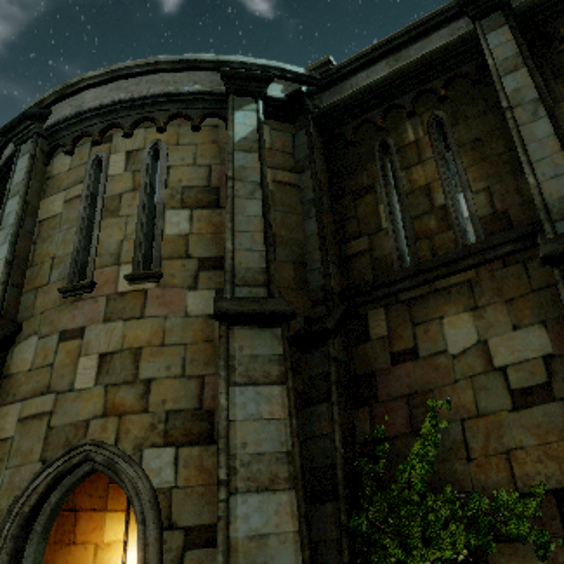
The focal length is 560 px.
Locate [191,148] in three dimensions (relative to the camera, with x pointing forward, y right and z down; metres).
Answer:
(9.18, -1.47, -2.27)

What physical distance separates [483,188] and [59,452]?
6464 millimetres

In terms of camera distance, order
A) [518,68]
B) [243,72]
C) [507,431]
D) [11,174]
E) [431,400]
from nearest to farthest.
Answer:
[507,431] < [431,400] < [518,68] < [243,72] < [11,174]

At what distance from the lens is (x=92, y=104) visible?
31.6 feet

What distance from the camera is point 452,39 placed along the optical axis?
8.45 m

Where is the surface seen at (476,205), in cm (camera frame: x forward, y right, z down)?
(760, 277, -111)

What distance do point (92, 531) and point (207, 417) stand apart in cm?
866

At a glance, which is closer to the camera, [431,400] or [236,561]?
[236,561]

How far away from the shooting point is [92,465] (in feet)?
23.4

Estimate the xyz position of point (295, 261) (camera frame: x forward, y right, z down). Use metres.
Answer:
(8.50, 0.25, -0.37)

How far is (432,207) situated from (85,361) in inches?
207

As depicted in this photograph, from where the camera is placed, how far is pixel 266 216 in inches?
327

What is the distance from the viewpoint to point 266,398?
675 centimetres

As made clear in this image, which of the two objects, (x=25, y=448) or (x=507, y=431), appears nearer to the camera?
(x=507, y=431)

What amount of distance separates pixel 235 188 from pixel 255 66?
275cm

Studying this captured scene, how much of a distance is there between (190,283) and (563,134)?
5.40m

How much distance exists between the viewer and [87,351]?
7777 mm

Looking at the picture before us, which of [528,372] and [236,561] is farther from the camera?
[528,372]

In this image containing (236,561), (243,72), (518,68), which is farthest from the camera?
(243,72)

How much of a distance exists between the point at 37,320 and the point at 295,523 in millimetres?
4819

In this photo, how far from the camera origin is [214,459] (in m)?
6.89

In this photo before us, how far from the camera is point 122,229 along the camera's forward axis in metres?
8.58

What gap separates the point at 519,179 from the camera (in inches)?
288
